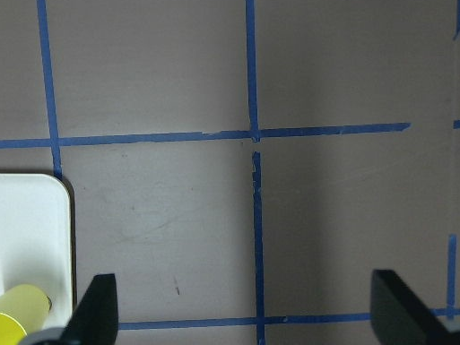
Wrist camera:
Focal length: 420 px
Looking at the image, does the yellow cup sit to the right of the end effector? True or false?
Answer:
False
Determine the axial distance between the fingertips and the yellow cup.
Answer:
Approximately 26.9 cm
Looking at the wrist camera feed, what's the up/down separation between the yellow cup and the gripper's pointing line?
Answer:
17.2 cm down
